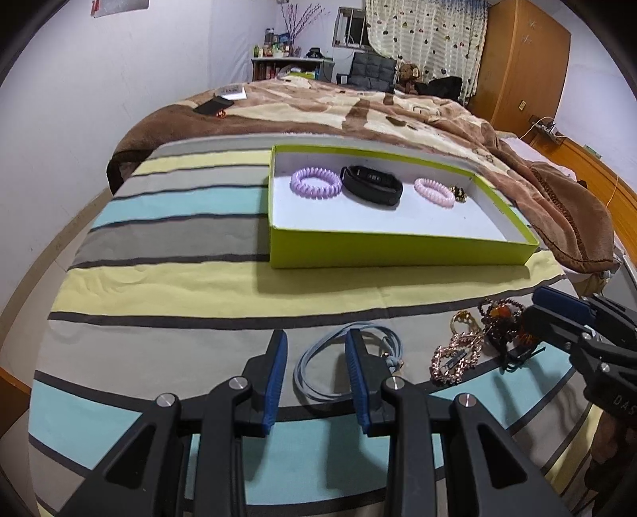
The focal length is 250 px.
Compute the depth of the spot at (205, 199) in camera coordinates.
around 209mm
The black phone at (213, 107) to the red tassel at (502, 317), how far?
around 876mm
Let me know whether the red tassel at (502, 317) is farther from the camera than 68mm. Return a boolean.
true
Check if the yellow-green box at (398, 250) is closer to camera than the spot at (467, 94). Return a boolean.
true
